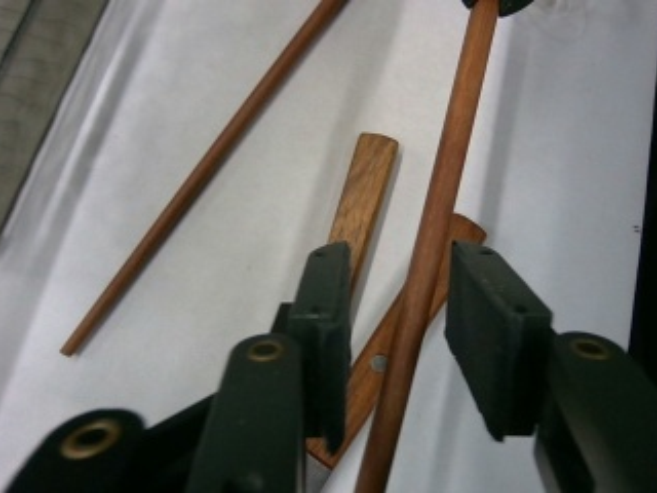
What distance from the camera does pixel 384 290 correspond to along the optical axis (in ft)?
0.547

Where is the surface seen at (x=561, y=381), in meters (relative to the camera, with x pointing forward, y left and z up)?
(0.062, -0.034, -0.020)

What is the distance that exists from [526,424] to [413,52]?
16.3 cm

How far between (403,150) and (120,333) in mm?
130

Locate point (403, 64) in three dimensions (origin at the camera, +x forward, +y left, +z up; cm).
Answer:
(18.9, -3.2, 7.8)

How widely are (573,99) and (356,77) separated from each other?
9.2 cm

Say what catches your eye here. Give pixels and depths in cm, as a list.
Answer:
- thin wooden stick (206,163): 18.3 cm

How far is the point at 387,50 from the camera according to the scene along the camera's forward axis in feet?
0.628

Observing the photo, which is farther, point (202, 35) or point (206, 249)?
point (202, 35)

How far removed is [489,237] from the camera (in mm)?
167

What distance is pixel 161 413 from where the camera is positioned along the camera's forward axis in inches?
6.47

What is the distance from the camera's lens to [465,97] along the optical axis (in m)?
0.102

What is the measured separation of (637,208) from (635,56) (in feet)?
0.227

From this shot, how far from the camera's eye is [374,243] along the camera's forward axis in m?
0.171

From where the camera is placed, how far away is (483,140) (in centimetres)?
17.7

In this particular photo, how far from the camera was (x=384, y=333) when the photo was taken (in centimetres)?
15.2

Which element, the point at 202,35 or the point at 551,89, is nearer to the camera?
the point at 551,89
